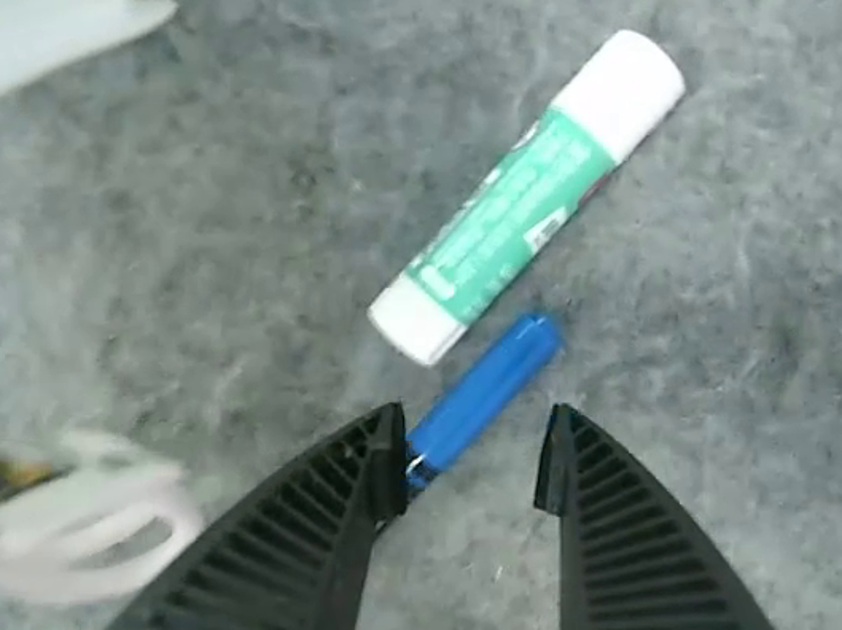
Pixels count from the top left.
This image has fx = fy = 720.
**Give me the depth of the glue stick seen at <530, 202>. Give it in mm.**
Close to 147 millimetres.

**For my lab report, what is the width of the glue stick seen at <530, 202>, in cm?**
I'd say 1.9 centimetres.

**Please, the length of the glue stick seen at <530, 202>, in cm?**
Around 8.3 centimetres long.

